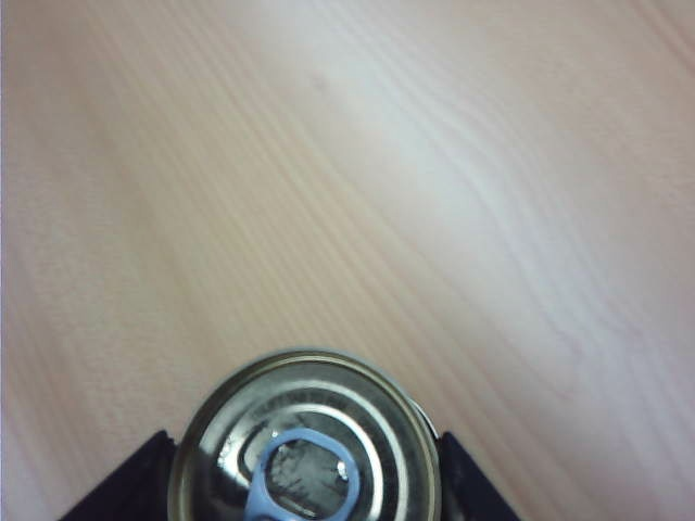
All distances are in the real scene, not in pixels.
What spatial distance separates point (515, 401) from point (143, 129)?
0.638 feet

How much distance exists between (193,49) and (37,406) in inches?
6.73

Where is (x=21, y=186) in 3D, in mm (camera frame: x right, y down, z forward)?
(-142, -31, 212)

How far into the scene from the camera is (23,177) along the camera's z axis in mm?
214

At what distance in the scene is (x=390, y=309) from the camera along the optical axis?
0.643ft

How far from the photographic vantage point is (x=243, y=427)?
10.1cm

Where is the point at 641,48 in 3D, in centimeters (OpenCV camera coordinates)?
(14.4, -10.5, 24.8)

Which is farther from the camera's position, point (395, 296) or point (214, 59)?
point (214, 59)

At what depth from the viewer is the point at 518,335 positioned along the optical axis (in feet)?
0.64

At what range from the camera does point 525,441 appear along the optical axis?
0.589ft

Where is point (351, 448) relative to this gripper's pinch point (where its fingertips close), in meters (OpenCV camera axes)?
(0.008, 0.001, 0.003)

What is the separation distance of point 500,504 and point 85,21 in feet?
0.91

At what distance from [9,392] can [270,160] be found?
135mm

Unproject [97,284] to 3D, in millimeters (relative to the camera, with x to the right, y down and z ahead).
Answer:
(-102, 10, 197)

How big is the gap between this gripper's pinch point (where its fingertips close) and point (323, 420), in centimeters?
0.7

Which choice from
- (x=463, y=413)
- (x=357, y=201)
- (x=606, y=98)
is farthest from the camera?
(x=606, y=98)

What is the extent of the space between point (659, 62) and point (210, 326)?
0.809 ft

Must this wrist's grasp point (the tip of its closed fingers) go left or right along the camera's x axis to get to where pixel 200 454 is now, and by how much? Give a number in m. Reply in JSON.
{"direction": "left", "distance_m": 0.022}

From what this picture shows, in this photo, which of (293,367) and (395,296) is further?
(395,296)

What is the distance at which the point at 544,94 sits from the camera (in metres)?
0.24

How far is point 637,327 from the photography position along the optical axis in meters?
0.20

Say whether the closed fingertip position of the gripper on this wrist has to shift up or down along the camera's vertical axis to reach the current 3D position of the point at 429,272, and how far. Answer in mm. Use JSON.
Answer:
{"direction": "up", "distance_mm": 31}

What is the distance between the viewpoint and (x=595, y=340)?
0.635ft

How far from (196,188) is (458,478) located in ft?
0.55

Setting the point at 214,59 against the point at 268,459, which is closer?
the point at 268,459

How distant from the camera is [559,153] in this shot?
0.735ft

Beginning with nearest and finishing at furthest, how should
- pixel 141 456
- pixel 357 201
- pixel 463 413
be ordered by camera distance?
pixel 141 456 < pixel 463 413 < pixel 357 201
